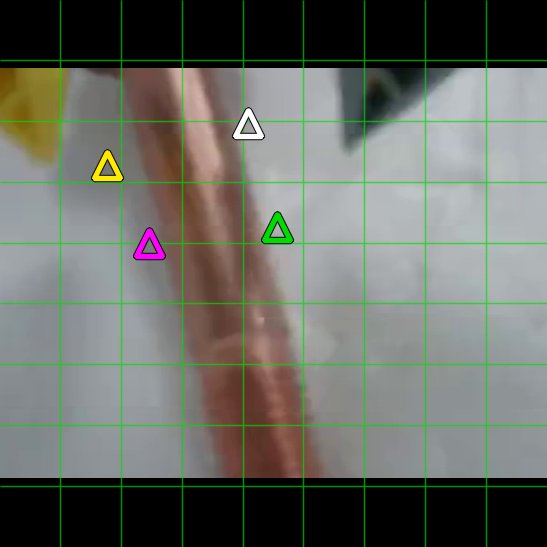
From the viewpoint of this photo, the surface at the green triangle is 14.2 centimetres away.
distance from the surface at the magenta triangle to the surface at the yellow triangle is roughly 1.8 centimetres
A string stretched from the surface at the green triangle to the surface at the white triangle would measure 2.3 centimetres.
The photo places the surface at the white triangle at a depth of 13.6 centimetres.
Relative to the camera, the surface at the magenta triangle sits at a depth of 14.3 centimetres.
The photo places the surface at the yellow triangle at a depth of 13.8 centimetres.
